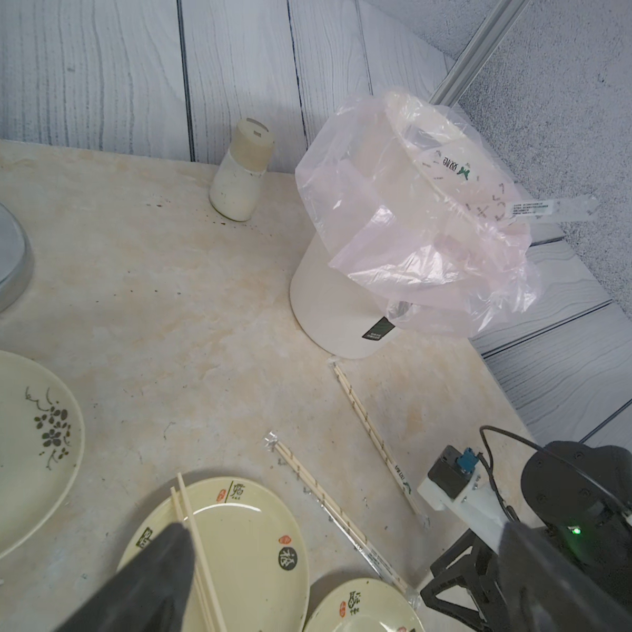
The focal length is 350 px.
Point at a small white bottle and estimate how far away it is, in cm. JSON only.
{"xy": [235, 191], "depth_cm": 45.9}
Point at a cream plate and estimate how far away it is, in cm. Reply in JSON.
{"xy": [10, 415], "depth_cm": 26.3}
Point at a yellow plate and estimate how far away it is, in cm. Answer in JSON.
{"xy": [364, 606], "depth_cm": 32.7}
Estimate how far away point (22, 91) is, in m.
0.364
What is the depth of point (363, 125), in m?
0.307
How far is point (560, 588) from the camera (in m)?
0.070
